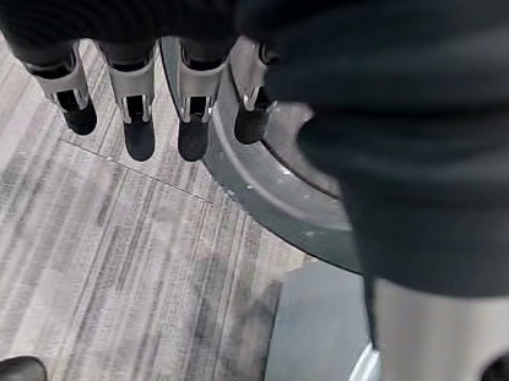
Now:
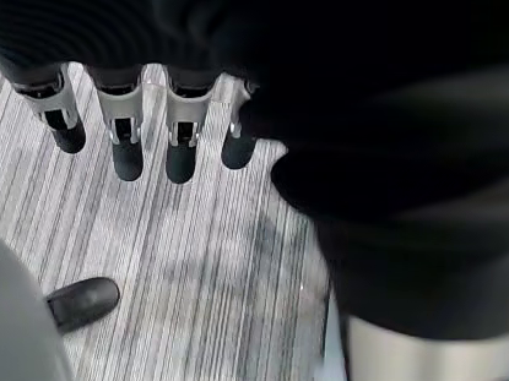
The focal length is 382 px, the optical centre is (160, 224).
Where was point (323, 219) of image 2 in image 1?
on the gripper
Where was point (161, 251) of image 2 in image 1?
[98, 334]
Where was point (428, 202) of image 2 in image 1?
on the gripper
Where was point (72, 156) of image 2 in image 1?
[18, 224]
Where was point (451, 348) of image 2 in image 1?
on the gripper
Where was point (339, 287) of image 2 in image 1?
on the gripper
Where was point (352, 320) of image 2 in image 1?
on the gripper
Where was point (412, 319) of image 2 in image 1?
on the gripper
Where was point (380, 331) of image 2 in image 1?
on the gripper
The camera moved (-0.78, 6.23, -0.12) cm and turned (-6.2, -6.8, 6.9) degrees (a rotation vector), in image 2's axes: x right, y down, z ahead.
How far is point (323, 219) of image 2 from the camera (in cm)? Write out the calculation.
In image 1: it moves with the camera, so can't triangulate
Depth ≈ 6.7 cm
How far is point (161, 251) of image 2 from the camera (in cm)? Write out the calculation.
In image 1: (98, 334)
Lens distortion: small
With the camera's turn undone = (98, 334) rotated by (6.2, 6.8, -6.9) degrees = (155, 293)
Disparity in y = 293 - 251 = 42 px
Pixels from centre = 293 - 224 = 69 px
Depth = (focal length * move down - pixels from centre * move ahead) / disparity = (382 * 6.23 - 69 * (-0.12)) / 42 = (2379.86 - (-8.28)) / 42 = 2388.14 / 42 = 56.9 cm
